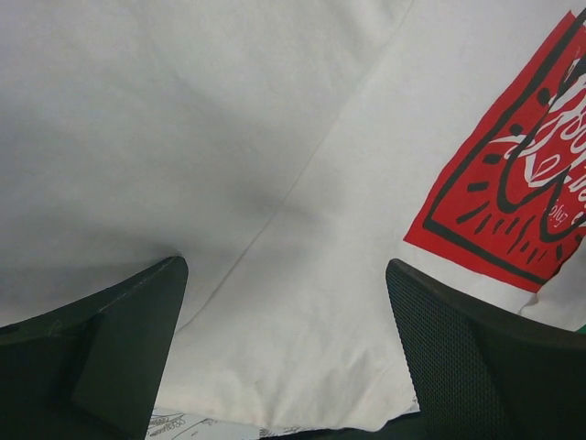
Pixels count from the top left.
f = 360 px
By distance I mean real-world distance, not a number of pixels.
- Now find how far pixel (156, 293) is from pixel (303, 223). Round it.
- A straight line from pixel (303, 223) to pixel (156, 293) would be 0.08 meters long.
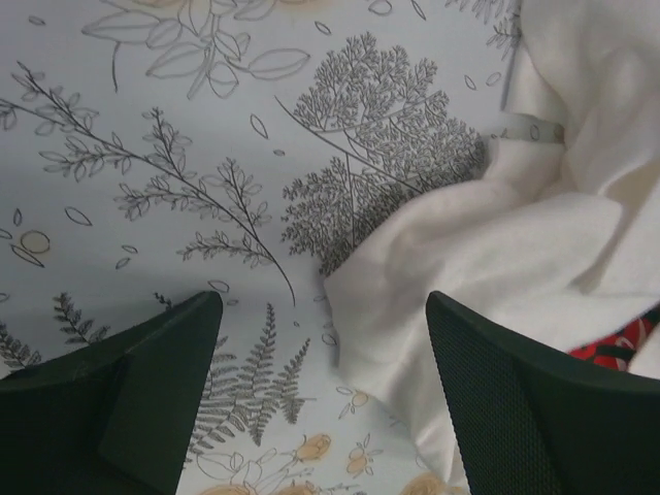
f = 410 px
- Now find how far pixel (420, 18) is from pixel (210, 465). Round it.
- A straight line from pixel (210, 465) to pixel (420, 18) would be 0.20 meters long.
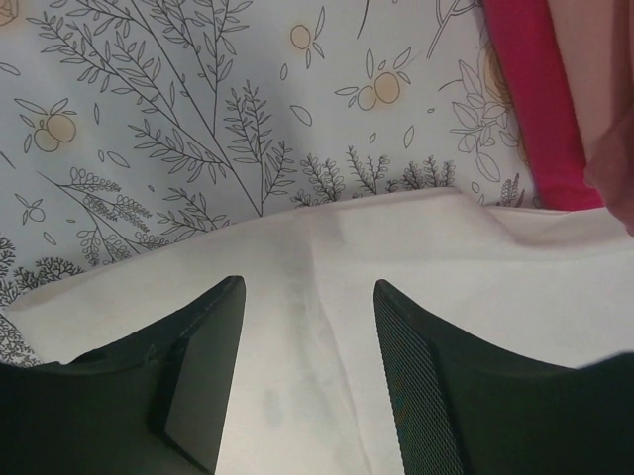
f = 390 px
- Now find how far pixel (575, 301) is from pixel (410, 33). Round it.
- A straight line from pixel (410, 33) to pixel (575, 301) would be 0.20 meters long.
